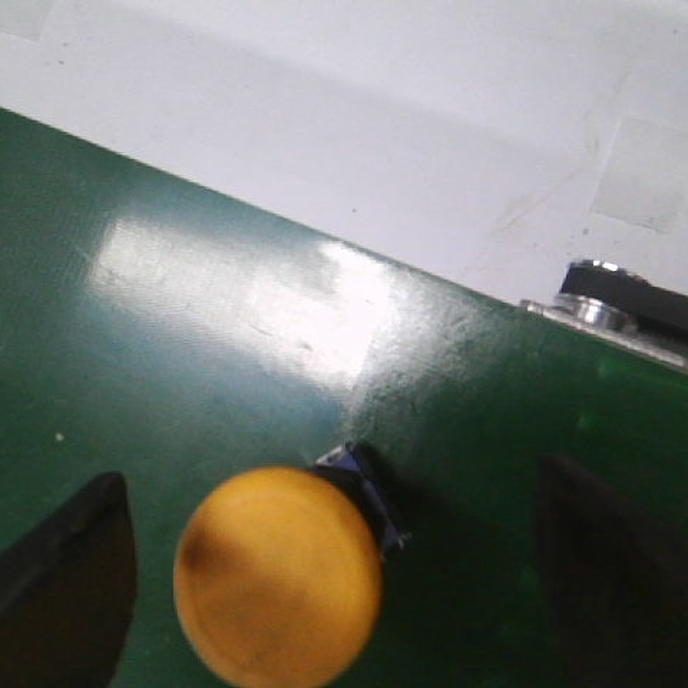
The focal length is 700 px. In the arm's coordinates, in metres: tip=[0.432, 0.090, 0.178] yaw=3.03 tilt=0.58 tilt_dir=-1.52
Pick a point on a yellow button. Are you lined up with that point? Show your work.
Yellow button: pixel (277, 565)
Spot straight below the gripper: (343, 521)
Error right in the picture ≈ -0.010 m
Error up in the picture ≈ -0.006 m
Picture right, in the arm's axes = (cos(yaw), sin(yaw)) = (cos(3.03), sin(3.03)) = (-0.994, 0.111)
Picture up, in the arm's axes = (-sin(yaw), cos(yaw)) = (-0.111, -0.994)
Move = error right × picture right + error up × picture up = -0.010 × (-0.994, 0.111) + (-0.006) × (-0.111, -0.994) = (0.011, 0.005) m
Target = tip + move = (0.432, 0.090) + (0.011, 0.005) = (0.443, 0.095) m
Distance to move = √(0.011² + 0.005²) = 0.012 m
Lined up (within 0.02 m)? 0.012 < 0.02, so yes
